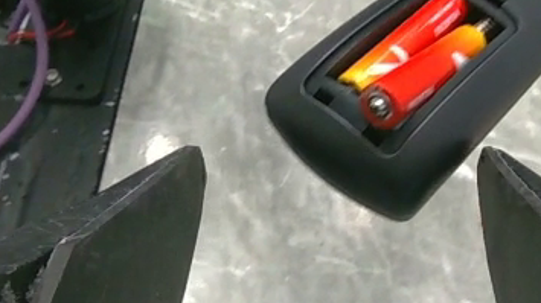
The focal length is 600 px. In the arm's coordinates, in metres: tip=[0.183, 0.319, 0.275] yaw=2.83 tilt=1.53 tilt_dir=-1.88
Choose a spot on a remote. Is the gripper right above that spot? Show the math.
Remote: pixel (531, 19)
Where the gripper would land: (338, 163)
Gap right in the picture ≈ 0.049 m
Gap up in the picture ≈ 0.038 m
Picture right, in the arm's axes = (cos(yaw), sin(yaw)) = (cos(2.83), sin(2.83)) = (-0.952, 0.307)
Picture up, in the arm's axes = (-sin(yaw), cos(yaw)) = (-0.307, -0.952)
Move = gap right × picture right + gap up × picture up = 0.049 × (-0.952, 0.307) + 0.038 × (-0.307, -0.952) = (-0.058, -0.021) m
Goal = tip + move = (0.183, 0.319) + (-0.058, -0.021) = (0.125, 0.298) m
Distance to move = √((-0.058)² + (-0.021)²) = 0.062 m
Lined up (within 0.02 m)? 0.062 ≥ 0.02, so no
